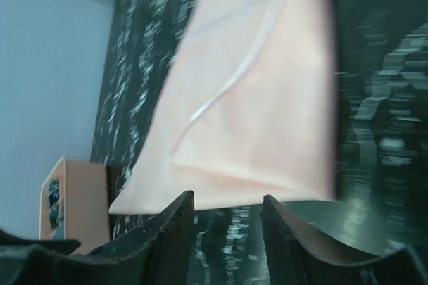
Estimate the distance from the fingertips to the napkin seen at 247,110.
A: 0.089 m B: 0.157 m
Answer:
B
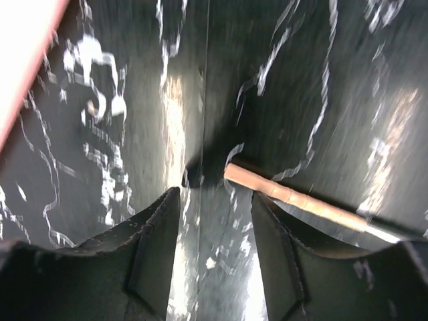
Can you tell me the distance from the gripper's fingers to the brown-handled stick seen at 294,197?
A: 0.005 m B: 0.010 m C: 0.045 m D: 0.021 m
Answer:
C
